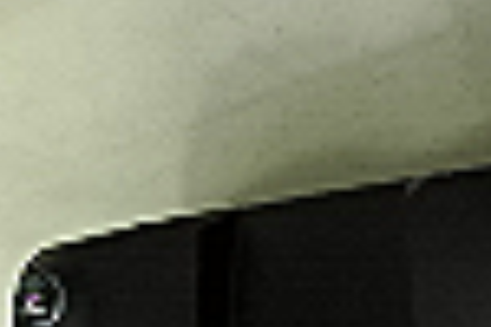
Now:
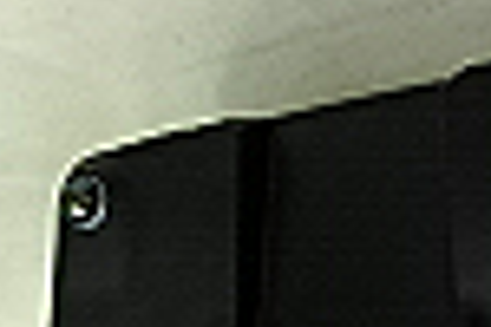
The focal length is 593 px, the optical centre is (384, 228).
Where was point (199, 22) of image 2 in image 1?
[168, 89]
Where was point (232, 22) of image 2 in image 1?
[201, 90]
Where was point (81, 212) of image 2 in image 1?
[37, 310]
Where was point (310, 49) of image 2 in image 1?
[281, 119]
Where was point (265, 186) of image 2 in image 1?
[227, 287]
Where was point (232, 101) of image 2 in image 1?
[201, 170]
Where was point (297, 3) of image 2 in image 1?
[267, 71]
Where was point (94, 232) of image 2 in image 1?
out of view
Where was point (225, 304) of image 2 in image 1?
out of view
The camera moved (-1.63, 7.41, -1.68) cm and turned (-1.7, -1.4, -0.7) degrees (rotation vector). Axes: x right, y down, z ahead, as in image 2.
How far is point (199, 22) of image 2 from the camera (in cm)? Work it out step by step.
Match in image 1: (168, 89)
Lens distortion: small
With the camera's turn undone = (168, 89) rotated by (1.7, 1.4, 0.7) degrees = (185, 69)
Shift in y = 69 - 22 = 47 px
Pixels from centre = 69 - 228 = -159 px
Depth = (focal length * move down - pixels from centre * move ahead) / shift = (593 * 7.41 - (-159) * (-1.68)) / 47 = (4394.13 - 267.12) / 47 = 4127.01 / 47 = 87.8 cm
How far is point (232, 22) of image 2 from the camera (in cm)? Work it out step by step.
Match in image 1: (201, 90)
Lens distortion: small
With the camera's turn undone = (201, 90) rotated by (1.7, 1.4, 0.7) degrees = (217, 70)
Shift in y = 70 - 22 = 48 px
Pixels from centre = 70 - 228 = -158 px
Depth = (focal length * move down - pixels from centre * move ahead) / shift = (593 * 7.41 - (-158) * (-1.68)) / 48 = (4394.13 - 265.44) / 48 = 4128.69 / 48 = 86.0 cm
